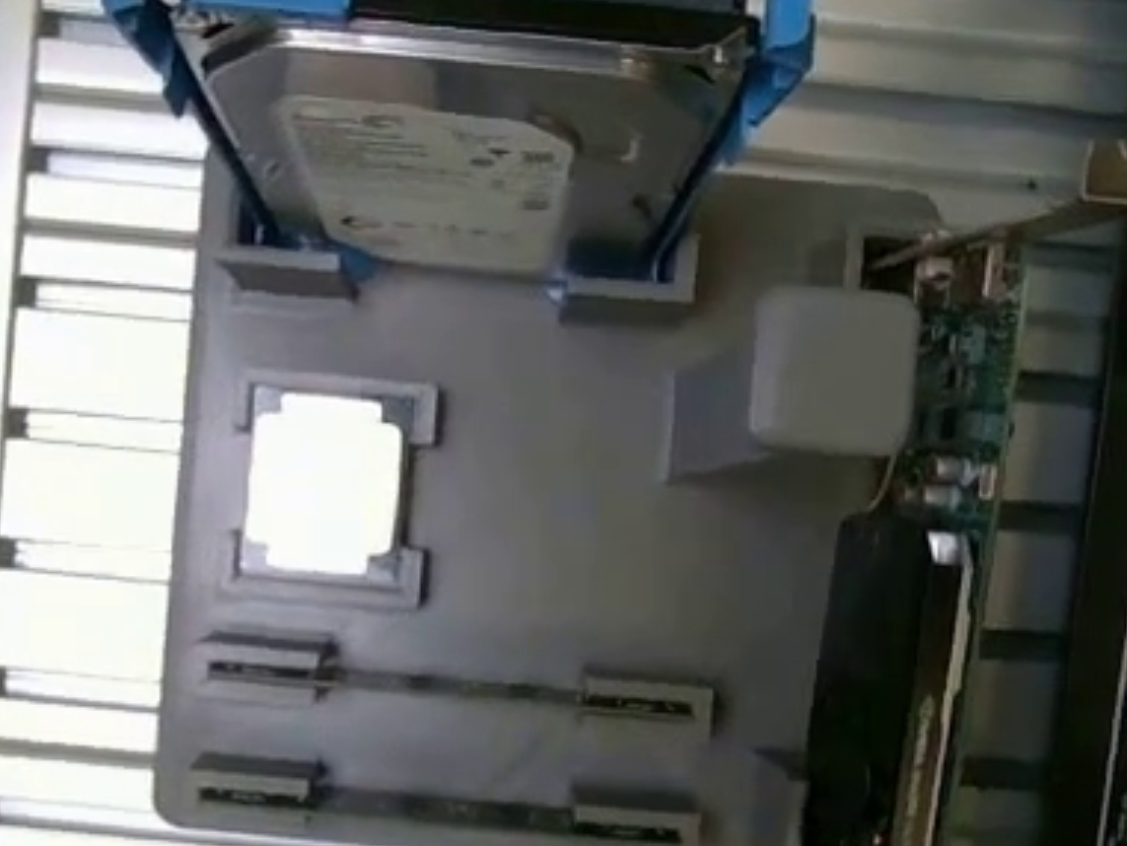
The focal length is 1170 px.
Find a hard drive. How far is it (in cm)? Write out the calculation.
Location: (445, 105)
Endpoints: (148, 60), (750, 128)
Apparent span = sqrt((750 - 148)^2 + (128 - 60)^2) = 606 px
Real span ≈ 11.1 cm
Distance = focal length * real span / apparent span = 1170 * 11.1 / 606 = 21.4 cm
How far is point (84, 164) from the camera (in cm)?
35.0
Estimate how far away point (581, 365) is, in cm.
34.2
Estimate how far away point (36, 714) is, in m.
0.356
